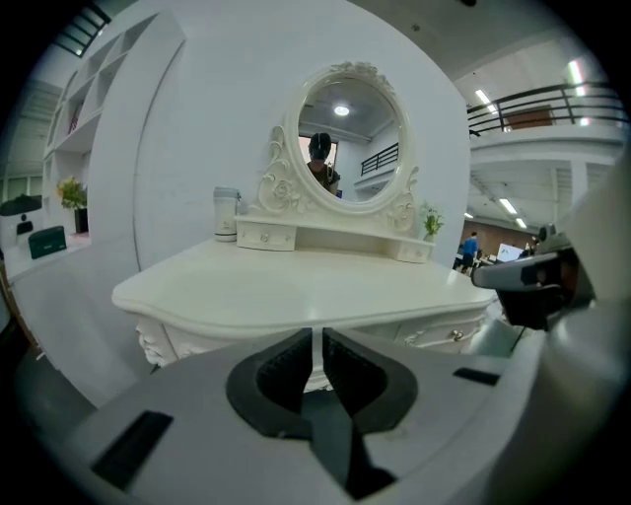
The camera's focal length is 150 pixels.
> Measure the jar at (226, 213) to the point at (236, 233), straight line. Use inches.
2.9 inches.
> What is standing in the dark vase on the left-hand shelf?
A plant with green leaves and yellowish flowers is in the dark vase.
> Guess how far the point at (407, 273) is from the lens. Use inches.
15.7 inches.
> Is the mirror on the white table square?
No, it's oval.
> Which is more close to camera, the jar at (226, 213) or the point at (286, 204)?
The jar at (226, 213).
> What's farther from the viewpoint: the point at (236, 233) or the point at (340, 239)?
The point at (340, 239).
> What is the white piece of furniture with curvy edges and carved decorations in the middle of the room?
It is a dressing table, also called a vanity.
